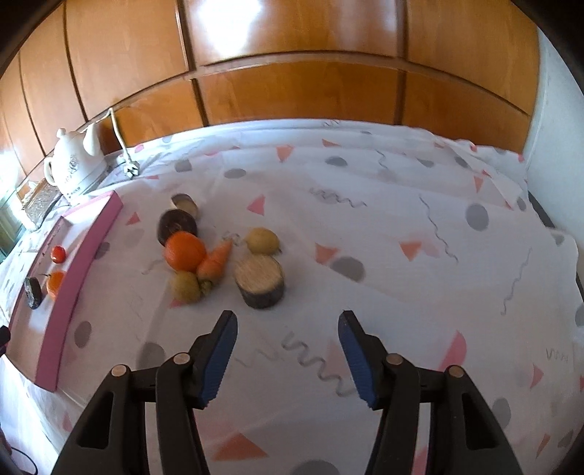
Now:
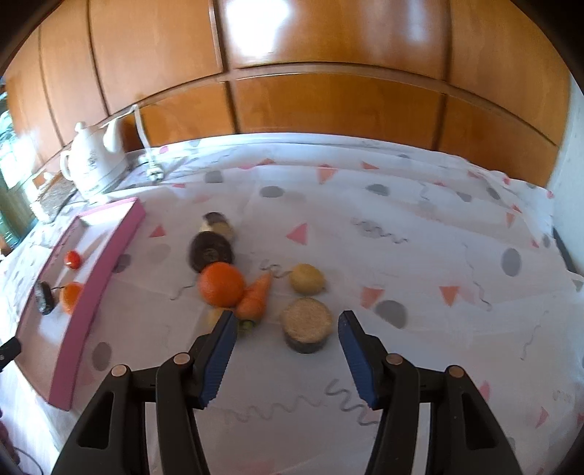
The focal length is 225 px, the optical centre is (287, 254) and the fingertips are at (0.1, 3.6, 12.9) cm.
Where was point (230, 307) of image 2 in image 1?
[191, 270]
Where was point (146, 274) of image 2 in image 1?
[122, 256]
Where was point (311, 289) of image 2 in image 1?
[266, 248]
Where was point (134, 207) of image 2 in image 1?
[111, 200]
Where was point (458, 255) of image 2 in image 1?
[419, 213]
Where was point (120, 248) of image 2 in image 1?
[99, 238]
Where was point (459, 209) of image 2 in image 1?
[420, 175]
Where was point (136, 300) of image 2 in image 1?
[113, 279]
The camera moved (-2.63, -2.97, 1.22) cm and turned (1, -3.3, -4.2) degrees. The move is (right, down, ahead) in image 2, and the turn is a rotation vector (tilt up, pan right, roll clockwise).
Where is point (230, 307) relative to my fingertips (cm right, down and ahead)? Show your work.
Match in image 1: (191, 270)
Lens distortion: small
With the camera's turn undone = (191, 270) rotated by (-1, 3.3, 4.2) degrees = (205, 267)
Disparity in y = 267 − 307 = -40 px
Pixels from centre = 267 − 254 = 13 px
Depth = (focal length × move down − pixels from centre × move ahead) ÷ disparity = (225 × (-2.97) − 13 × 1.22) ÷ (-40) = (-668.25 − 15.86) ÷ (-40) = -684.11 ÷ (-40) = 17.1 cm
Right of the camera ≈ -4.5 cm
Down from the camera ≈ 4.2 cm
Offset = (right, down, depth) − fingertips = (-4.5, 4.2, 17.1) − (0.1, 3.6, 12.9) = (-4.6, 0.6, 4.2) cm
If I closed now, would that point be between the fingertips? no
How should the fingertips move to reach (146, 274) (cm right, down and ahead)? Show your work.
Match in image 1: (122, 256)
Lens distortion: too large to triangulate
Depth ≈ 21.1 cm
Right of the camera ≈ -15.4 cm
Down from the camera ≈ 2.1 cm
Offset = (right, down, depth) − fingertips = (-15.4, 2.1, 21.1) − (0.1, 3.6, 12.9) = (-15.5, -1.5, 8.2) cm
If I closed now, would that point be between the fingertips? no
